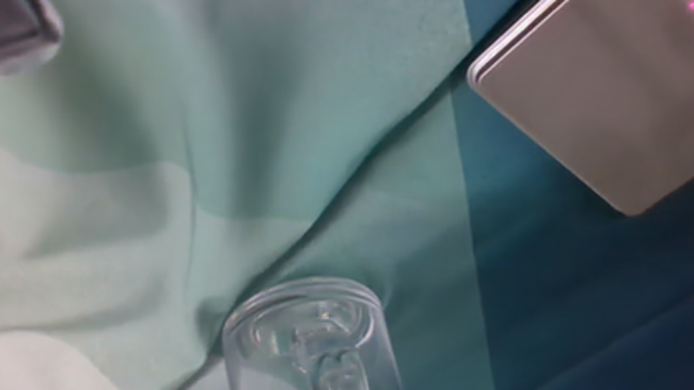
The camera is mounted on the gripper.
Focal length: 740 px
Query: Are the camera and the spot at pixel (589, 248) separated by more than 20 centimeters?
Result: Yes.
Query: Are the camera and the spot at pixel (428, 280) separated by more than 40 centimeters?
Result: No.
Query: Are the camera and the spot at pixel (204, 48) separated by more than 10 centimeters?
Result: Yes.
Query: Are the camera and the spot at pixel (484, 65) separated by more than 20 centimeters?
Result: Yes.
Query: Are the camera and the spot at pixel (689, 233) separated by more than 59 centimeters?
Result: No.
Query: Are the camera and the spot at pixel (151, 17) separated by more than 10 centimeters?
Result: Yes.
